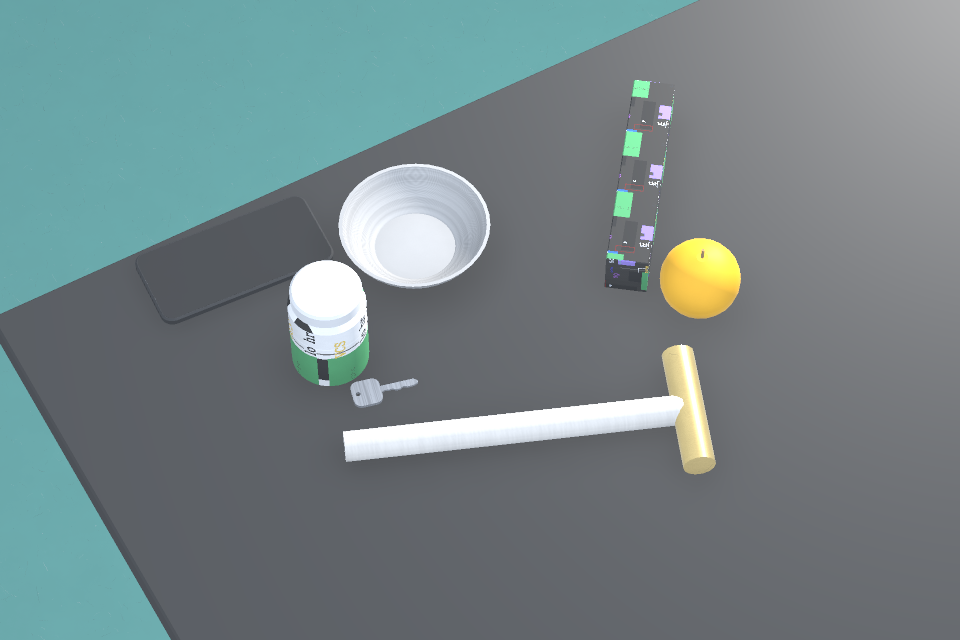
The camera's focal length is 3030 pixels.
Of the point at (254, 191) and the box at (639, 186), the shallower in depth is the box at (639, 186).
The bowl at (414, 225) has a depth from the camera of 2.61 meters.
The jar at (328, 323) sits 2.44 meters from the camera.
Measured from the camera, the farther of the key at (375, 391) and the point at (321, 7) is the point at (321, 7).
Measured from the camera, the point at (823, 537) is 2.44 meters away.
As far as I can tell, the point at (717, 282) is 2.51 meters from the camera.
The distance between the camera and the point at (293, 217) comes out to 2.61 meters.
